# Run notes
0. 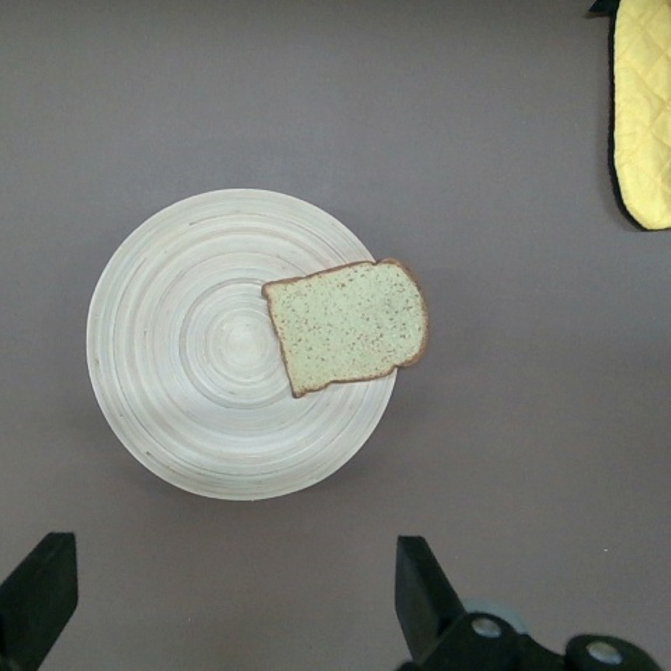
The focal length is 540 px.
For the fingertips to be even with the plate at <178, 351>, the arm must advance 15 in.
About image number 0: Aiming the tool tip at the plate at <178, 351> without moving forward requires 3 in left and 1 in up.
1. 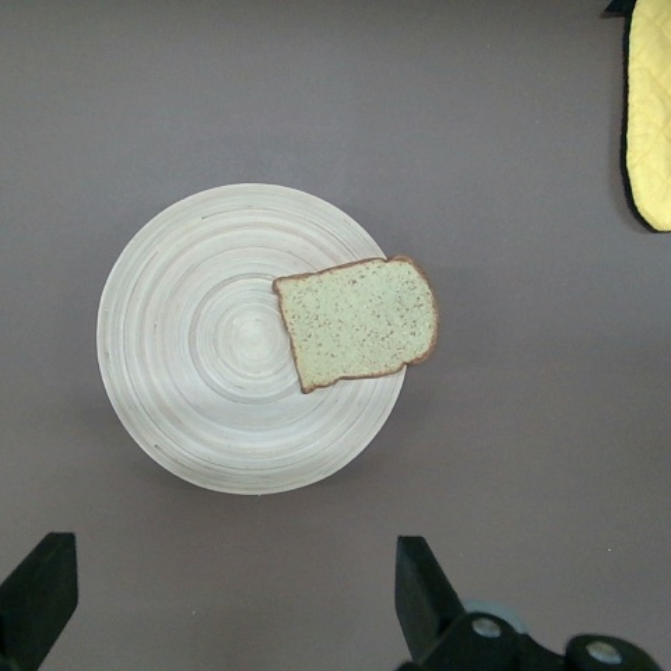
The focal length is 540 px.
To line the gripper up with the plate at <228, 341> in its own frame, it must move 1 in up.
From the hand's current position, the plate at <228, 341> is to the left.
